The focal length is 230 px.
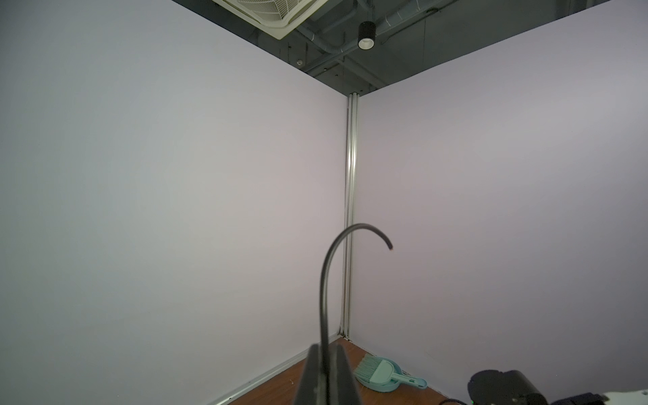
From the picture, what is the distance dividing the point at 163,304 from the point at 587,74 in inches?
41.06

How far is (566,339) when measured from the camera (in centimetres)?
50.1

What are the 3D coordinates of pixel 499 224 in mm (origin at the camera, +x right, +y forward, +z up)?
(452, 586, -10)

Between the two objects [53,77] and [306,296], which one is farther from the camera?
[306,296]

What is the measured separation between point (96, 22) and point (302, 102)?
0.486 meters

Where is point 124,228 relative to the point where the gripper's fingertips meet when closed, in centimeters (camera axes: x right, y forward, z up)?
(-41.5, 37.5, 3.5)

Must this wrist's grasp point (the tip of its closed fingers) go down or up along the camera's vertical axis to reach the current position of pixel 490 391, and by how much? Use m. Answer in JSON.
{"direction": "down", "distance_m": 0.145}

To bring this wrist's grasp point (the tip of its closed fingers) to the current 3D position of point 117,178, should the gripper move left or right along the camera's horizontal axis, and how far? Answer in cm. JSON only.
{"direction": "left", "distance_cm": 41.7}

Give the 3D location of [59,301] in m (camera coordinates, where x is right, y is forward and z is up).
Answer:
(-0.489, 0.417, -0.137)

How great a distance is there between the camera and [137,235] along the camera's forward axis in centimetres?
48.7

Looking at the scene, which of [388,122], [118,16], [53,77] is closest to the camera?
[53,77]

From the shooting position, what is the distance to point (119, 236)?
46.7cm

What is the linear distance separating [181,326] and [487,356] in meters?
0.799

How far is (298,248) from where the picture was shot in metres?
0.800

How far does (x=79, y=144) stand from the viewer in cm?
41.7

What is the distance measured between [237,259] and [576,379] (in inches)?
33.15

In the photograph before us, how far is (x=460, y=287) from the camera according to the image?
2.137ft

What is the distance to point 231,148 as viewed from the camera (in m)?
0.609

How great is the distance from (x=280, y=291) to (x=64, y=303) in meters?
0.490

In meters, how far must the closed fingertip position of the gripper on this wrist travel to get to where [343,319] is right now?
0.935

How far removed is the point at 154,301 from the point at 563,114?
3.272ft

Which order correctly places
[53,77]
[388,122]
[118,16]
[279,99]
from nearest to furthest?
[53,77], [118,16], [279,99], [388,122]

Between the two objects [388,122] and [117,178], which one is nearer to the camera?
[117,178]

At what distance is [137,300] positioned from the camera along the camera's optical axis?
0.499 m

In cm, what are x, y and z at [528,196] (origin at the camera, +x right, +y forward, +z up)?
(48.9, 54.4, 5.4)

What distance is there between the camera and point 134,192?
0.477 meters

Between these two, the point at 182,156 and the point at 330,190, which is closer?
the point at 182,156
